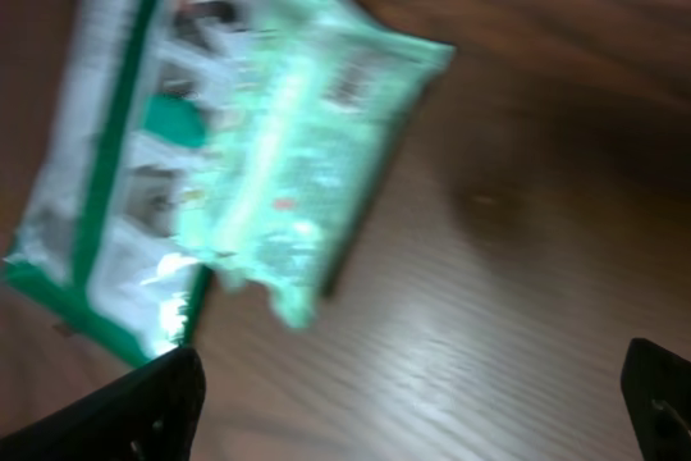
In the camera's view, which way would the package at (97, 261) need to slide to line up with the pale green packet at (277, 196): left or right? right
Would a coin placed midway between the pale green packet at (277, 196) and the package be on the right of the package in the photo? yes
